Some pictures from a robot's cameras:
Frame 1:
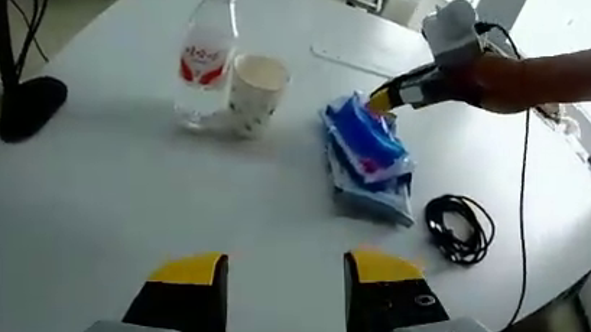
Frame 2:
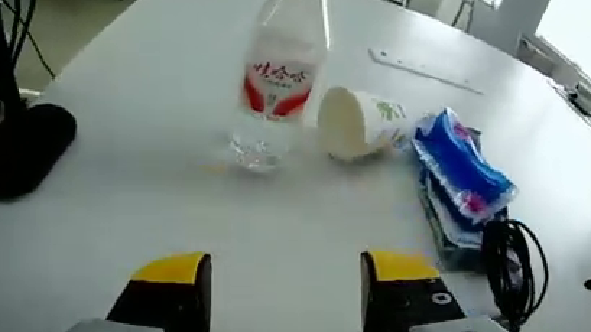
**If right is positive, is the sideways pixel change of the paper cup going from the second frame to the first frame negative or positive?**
Negative.

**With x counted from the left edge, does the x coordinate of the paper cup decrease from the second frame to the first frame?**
Yes.

